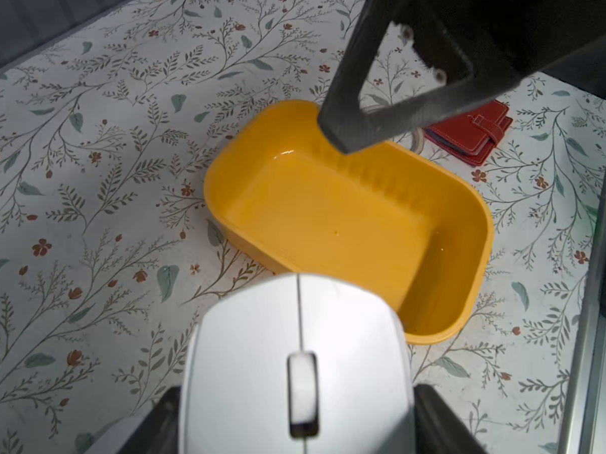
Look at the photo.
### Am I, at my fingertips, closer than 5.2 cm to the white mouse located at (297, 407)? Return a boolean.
true

